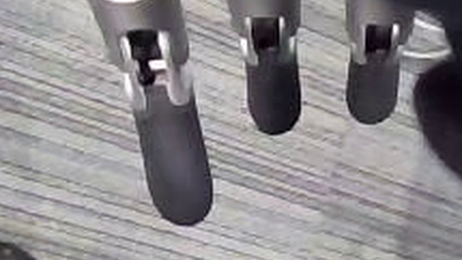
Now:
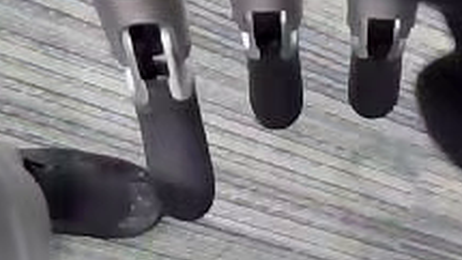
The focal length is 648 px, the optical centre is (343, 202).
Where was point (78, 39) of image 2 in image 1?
out of view
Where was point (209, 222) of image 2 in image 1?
out of view
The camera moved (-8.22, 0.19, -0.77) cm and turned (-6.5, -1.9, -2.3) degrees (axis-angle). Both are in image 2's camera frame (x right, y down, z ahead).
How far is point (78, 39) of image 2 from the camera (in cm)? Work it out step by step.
In image 1: out of view, so can't triangulate
Depth ~ 51.7 cm
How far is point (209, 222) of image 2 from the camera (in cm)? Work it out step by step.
In image 1: out of view, so can't triangulate
Depth ~ 55.8 cm
